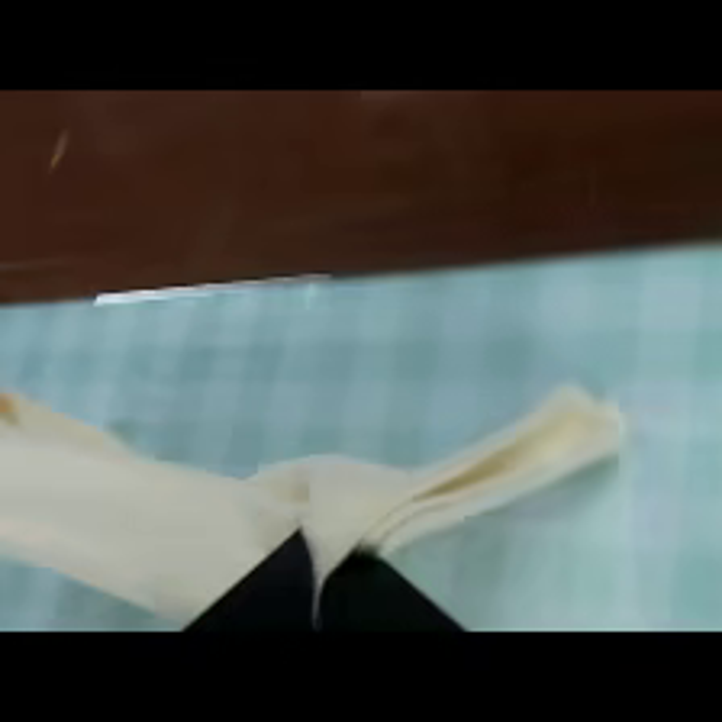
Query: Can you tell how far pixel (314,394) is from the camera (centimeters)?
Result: roughly 65 cm
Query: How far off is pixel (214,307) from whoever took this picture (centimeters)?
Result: roughly 74 cm
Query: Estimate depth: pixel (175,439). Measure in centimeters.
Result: roughly 71 cm
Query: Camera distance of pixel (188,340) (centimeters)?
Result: roughly 74 cm
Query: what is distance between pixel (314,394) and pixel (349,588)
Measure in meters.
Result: roughly 0.50 m
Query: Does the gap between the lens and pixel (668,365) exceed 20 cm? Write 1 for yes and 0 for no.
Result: 1
